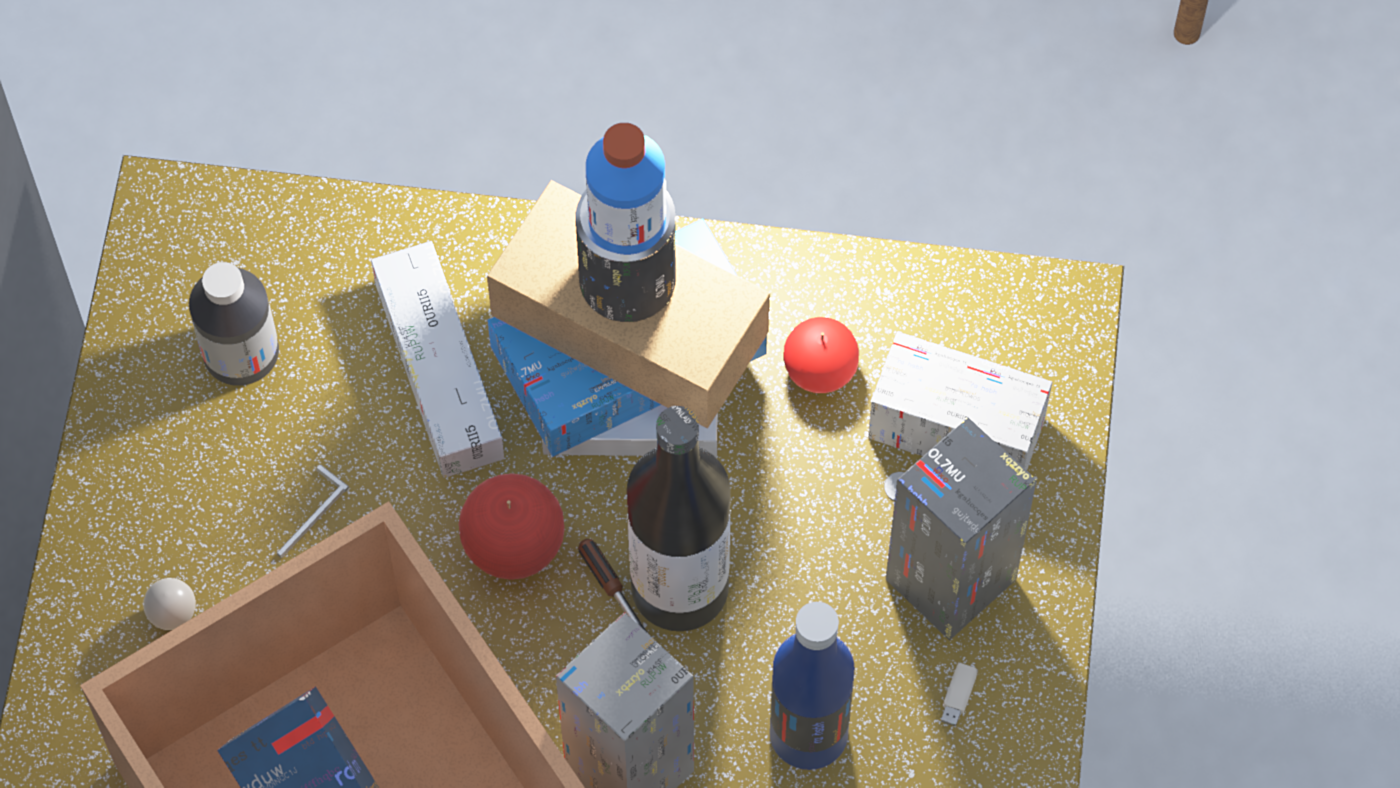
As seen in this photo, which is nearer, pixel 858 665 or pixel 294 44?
pixel 858 665

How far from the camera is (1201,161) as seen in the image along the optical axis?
12.400 ft

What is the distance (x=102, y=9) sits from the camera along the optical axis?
385.6 cm

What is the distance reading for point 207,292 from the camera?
286.2 centimetres

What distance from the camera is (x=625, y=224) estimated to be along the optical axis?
2.680m

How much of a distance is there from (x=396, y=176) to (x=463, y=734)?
105.7cm

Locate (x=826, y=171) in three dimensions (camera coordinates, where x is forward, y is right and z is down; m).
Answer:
(3.775, 0.128, -0.225)

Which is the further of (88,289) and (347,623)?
(88,289)

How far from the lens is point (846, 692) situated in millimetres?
2712

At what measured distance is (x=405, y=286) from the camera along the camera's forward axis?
2.957 meters

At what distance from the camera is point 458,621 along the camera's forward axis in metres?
2.700

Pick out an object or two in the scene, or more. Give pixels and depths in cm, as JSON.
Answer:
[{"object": "bottle", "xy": [233, 325], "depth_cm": 288.3}]

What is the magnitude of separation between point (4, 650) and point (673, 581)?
2.406ft

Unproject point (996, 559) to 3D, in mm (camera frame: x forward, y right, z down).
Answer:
(2802, 223, 124)

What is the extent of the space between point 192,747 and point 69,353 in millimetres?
621

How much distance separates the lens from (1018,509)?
9.000 ft

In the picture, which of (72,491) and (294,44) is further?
(294,44)

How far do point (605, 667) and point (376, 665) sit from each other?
0.927 feet
